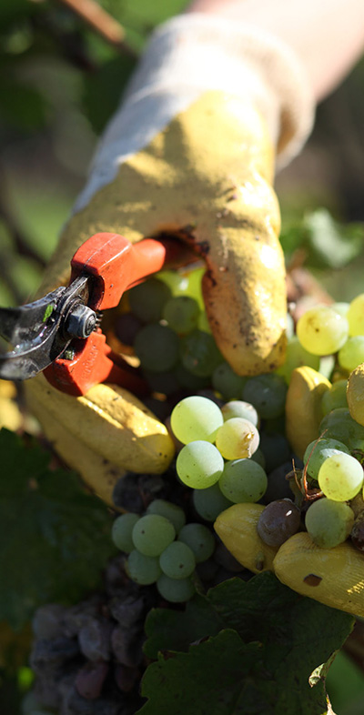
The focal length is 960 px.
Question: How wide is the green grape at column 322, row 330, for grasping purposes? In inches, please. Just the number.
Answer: 0.6

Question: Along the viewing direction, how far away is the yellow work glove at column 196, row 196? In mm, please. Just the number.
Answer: 325

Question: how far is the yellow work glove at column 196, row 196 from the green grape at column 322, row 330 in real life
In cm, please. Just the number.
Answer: 6.6

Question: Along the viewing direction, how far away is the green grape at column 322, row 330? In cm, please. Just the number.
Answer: 29.7

